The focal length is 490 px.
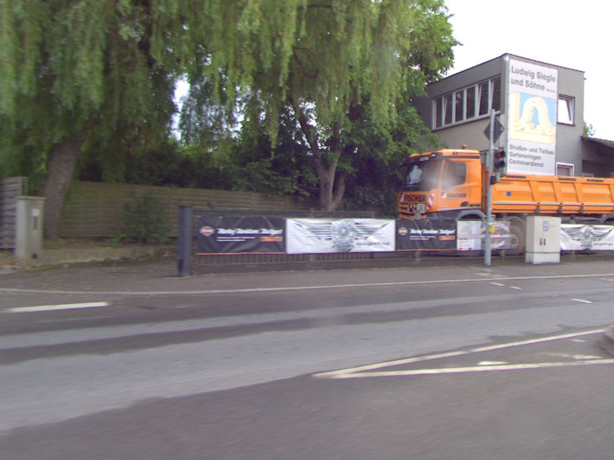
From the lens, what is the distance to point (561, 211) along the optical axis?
17328 mm

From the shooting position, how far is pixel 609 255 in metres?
16.1

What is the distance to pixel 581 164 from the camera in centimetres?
2356

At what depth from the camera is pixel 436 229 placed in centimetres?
1315

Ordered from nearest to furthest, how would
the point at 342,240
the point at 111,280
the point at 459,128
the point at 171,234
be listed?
the point at 111,280 → the point at 342,240 → the point at 171,234 → the point at 459,128

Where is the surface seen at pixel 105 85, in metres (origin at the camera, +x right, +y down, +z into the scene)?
(-5.17, -3.58, 12.84)

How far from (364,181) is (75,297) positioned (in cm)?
1960

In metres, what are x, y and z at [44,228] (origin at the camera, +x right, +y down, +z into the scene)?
(-7.57, -0.04, 14.71)

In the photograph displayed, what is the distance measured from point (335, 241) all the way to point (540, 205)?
8457mm

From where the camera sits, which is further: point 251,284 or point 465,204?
point 465,204

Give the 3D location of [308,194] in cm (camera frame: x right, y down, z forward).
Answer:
(10, -159, 2273)

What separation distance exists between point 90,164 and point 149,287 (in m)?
12.2

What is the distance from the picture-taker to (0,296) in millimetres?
8365

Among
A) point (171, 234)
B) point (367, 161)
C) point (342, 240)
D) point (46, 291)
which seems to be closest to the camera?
point (46, 291)

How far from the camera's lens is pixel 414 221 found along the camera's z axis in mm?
12867

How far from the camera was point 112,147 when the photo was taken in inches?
683

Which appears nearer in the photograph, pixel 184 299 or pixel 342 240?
pixel 184 299

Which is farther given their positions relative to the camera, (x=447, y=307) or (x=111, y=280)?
(x=111, y=280)

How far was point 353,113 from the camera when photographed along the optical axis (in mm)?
23501

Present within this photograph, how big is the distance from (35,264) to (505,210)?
46.6 ft

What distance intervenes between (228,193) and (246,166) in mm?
1317

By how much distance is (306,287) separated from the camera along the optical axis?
921cm

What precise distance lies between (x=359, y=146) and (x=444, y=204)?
9403 mm
